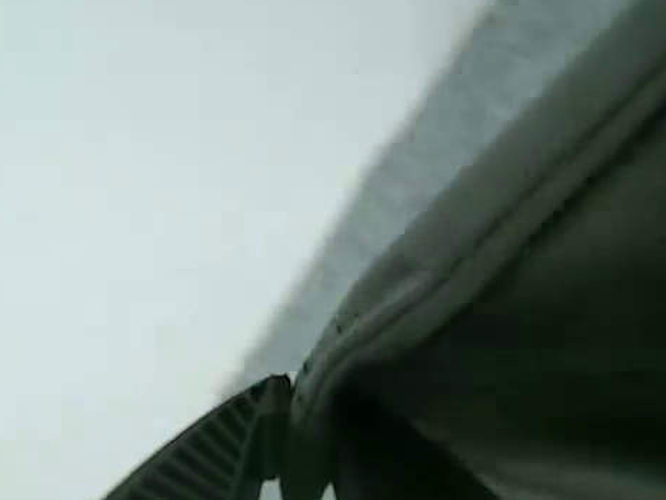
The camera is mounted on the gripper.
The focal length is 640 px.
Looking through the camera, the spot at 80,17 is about 26.7 cm away.
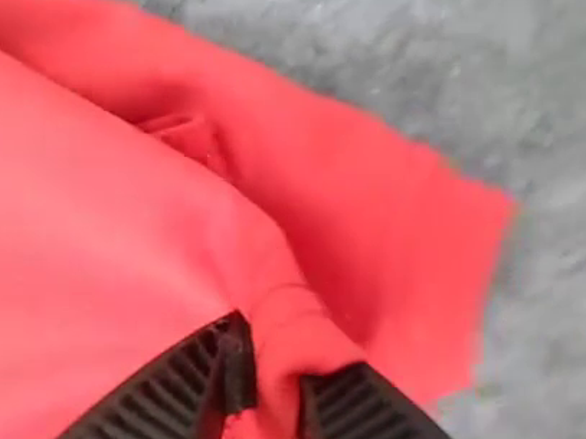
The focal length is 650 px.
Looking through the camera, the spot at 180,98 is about 14.9 cm away.
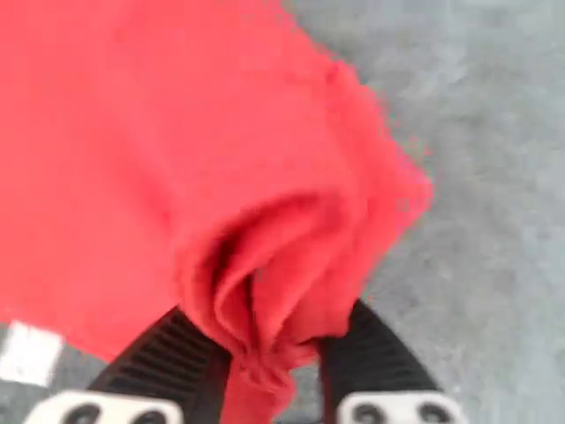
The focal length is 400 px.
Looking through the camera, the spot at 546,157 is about 18.1 cm away.
